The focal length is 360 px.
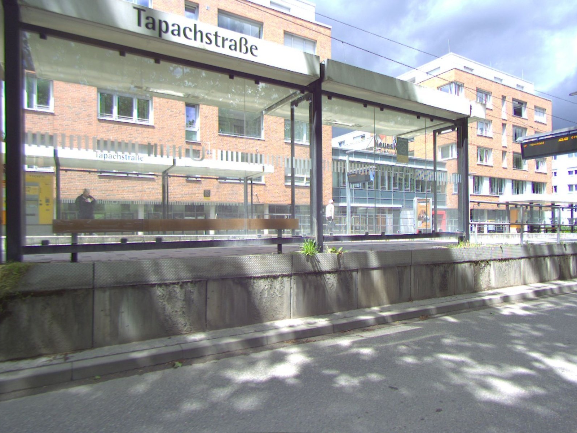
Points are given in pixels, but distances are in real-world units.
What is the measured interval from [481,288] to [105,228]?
268 inches

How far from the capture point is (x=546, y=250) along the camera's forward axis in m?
8.70

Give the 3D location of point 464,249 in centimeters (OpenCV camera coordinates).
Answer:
(341, 61, 696)

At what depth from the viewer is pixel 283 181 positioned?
78.2 feet

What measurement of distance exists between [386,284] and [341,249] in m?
1.10

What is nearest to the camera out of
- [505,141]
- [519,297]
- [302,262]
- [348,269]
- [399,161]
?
[302,262]

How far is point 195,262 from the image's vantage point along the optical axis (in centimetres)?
416

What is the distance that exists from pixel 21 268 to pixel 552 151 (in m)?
13.3

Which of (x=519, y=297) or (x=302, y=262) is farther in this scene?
(x=519, y=297)

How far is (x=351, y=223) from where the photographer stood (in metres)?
19.2

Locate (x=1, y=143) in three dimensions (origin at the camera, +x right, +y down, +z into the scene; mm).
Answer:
(-2687, -657, 3262)

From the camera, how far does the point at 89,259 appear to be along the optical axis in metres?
3.69

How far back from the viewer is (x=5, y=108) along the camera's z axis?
327cm

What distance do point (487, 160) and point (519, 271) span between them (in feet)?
109

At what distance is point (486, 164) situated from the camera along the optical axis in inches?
1433

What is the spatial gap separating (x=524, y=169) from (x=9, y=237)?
47.3 m

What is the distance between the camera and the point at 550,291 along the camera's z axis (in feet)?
25.1

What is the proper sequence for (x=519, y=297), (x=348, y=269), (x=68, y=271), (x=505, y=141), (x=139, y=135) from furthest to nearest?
(x=505, y=141), (x=139, y=135), (x=519, y=297), (x=348, y=269), (x=68, y=271)

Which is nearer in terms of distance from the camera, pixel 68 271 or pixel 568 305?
pixel 68 271

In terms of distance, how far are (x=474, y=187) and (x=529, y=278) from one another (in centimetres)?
3141

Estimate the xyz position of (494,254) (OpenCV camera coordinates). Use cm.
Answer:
(427, 75, 748)

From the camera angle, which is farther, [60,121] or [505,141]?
[505,141]

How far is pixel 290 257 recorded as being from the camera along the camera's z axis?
4.86m
